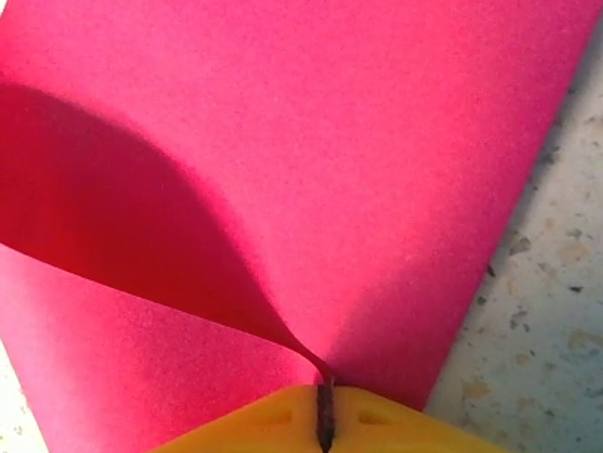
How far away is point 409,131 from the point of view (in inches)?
3.08

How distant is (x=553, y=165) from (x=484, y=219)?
1.1 cm

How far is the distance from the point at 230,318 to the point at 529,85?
2.25 inches

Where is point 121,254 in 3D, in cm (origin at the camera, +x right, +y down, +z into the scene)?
(-3.1, 0.5, 10.1)

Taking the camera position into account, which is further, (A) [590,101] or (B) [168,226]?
(B) [168,226]

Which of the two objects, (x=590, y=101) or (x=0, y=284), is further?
(x=0, y=284)

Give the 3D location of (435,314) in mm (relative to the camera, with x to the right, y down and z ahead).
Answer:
(19, 12, 83)

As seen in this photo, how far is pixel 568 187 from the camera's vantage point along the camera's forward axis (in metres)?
0.074

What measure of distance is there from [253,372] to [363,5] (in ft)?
0.194

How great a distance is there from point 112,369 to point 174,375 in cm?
1.2

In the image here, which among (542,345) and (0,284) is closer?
(542,345)

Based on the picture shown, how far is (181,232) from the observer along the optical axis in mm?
97

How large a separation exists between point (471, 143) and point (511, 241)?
1.5 cm

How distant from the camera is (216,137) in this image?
0.298 feet

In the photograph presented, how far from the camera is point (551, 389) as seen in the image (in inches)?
3.17

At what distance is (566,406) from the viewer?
0.080 m

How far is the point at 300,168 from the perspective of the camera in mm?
86

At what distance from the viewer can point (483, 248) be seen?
79mm

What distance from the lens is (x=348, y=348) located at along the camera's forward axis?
8.9 centimetres

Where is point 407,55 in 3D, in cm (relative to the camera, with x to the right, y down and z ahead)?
(1.4, -2.3, 7.6)

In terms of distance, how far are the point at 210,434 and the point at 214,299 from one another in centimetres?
2.6
